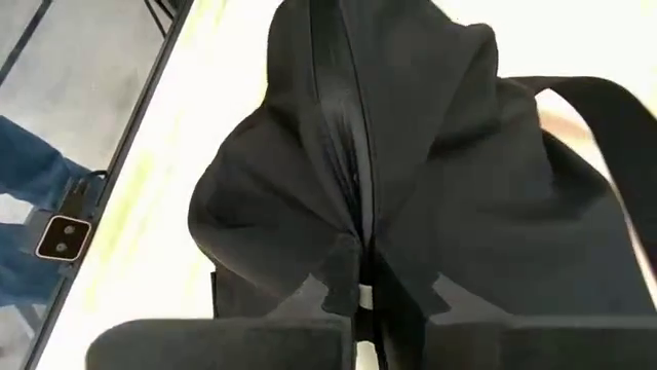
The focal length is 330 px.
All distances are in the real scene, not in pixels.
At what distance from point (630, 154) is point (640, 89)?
8.9 centimetres

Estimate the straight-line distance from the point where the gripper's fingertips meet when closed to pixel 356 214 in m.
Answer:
0.010

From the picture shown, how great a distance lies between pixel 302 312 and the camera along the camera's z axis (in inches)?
2.31

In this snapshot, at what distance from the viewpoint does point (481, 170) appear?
0.807 ft

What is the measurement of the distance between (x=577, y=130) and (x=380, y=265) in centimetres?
31.3

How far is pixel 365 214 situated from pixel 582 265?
0.696 feet

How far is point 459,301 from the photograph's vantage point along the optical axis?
0.063m

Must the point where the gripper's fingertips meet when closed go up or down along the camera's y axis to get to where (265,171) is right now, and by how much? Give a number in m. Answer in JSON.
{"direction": "up", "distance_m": 0.030}

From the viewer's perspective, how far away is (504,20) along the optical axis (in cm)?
36.3

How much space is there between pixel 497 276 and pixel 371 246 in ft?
0.571

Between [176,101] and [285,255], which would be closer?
[285,255]

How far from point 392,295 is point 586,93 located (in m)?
0.308

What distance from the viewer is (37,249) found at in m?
0.335

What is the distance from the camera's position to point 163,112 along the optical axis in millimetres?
424

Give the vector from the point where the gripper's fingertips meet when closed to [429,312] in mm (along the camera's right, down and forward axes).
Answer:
(7, 4, -50)

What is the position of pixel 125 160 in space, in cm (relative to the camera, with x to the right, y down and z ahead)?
(-25.4, -3.3, 41.3)

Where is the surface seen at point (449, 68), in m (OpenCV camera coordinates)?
(0.070, -0.069, 0.194)

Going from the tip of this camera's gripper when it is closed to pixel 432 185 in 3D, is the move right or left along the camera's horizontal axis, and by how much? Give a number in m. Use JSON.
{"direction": "right", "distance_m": 0.062}

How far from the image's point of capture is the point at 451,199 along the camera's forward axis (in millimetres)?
237

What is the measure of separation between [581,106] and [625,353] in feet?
1.055

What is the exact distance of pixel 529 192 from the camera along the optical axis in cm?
25.0

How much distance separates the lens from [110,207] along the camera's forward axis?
39.6cm

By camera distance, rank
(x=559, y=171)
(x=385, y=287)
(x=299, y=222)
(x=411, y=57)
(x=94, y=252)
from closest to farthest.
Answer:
(x=385, y=287)
(x=411, y=57)
(x=299, y=222)
(x=559, y=171)
(x=94, y=252)

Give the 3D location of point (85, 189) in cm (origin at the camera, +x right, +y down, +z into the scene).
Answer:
(-28.4, 0.3, 38.5)

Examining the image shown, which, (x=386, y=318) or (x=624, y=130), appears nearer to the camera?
(x=386, y=318)

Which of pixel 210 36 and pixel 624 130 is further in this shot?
pixel 210 36

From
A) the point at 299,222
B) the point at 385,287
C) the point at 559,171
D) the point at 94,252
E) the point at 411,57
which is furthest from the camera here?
the point at 94,252
